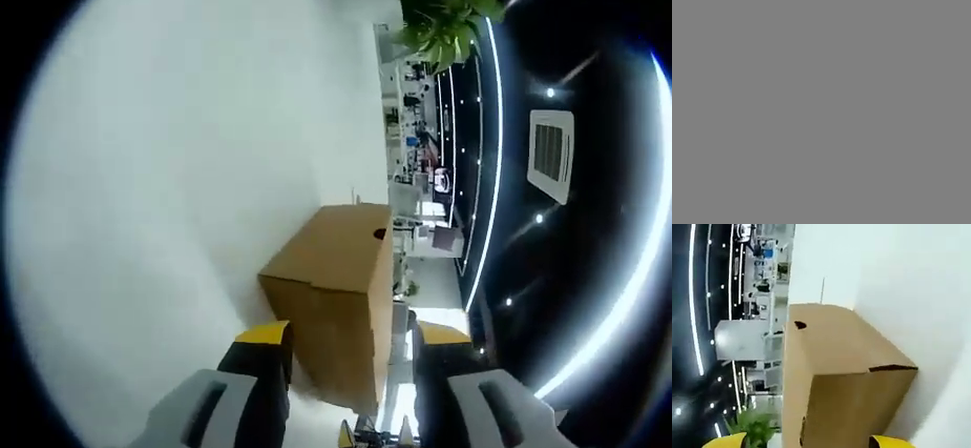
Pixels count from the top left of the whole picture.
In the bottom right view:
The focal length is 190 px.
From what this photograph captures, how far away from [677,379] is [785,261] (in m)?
2.86

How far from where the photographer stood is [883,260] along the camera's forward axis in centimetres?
19.6

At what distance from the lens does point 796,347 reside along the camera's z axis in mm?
167

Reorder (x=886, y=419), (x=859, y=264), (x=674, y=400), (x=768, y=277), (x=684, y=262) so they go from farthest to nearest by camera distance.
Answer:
(x=768, y=277) → (x=684, y=262) → (x=674, y=400) → (x=859, y=264) → (x=886, y=419)

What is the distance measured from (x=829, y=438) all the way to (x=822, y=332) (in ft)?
0.32

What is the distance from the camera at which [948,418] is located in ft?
0.34

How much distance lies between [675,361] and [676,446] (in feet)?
5.32

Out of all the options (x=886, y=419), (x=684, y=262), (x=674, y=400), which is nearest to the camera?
(x=886, y=419)

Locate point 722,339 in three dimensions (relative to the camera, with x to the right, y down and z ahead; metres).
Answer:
(-2.897, 0.046, 4.972)

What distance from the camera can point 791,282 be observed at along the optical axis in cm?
89.9

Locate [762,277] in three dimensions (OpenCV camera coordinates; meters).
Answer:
(-1.700, -1.777, 5.253)

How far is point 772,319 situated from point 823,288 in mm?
2868

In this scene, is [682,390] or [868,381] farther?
[682,390]

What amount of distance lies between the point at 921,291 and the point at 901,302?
0.03 metres

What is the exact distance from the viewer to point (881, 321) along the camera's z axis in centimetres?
20.4

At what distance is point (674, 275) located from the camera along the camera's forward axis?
2426 millimetres

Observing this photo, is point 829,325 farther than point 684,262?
No

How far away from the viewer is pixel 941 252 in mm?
115

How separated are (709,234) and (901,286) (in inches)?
219.95

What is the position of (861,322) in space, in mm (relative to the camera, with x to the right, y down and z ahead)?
(48, -17, 225)

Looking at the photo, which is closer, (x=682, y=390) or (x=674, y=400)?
(x=674, y=400)

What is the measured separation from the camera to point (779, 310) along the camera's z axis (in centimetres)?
317.4

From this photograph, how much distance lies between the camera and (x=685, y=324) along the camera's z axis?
299.1cm
